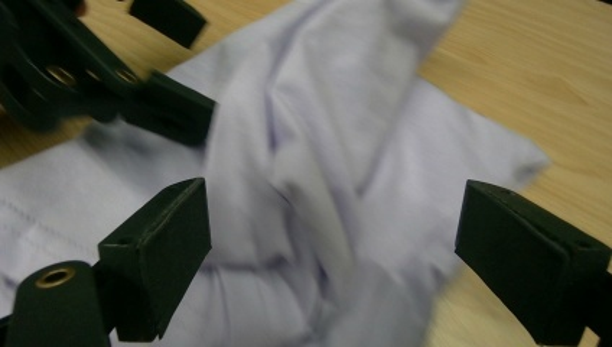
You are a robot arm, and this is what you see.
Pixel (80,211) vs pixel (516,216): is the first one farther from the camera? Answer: yes
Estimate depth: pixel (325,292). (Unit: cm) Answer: 11.3
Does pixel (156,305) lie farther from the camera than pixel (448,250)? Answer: no
